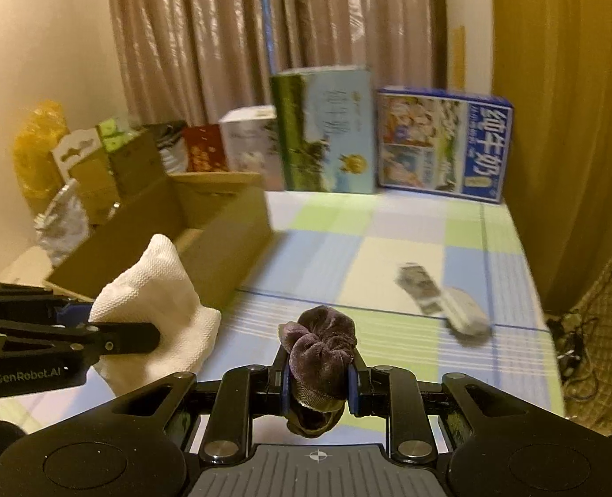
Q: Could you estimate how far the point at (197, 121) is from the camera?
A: Roughly 167.5cm.
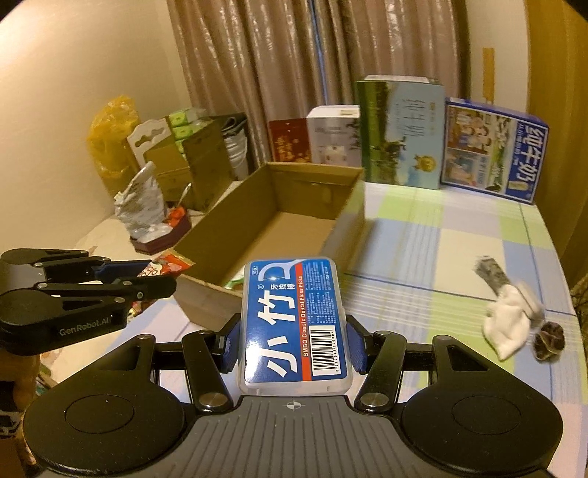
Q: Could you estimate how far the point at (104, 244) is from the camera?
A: Roughly 123.1cm.
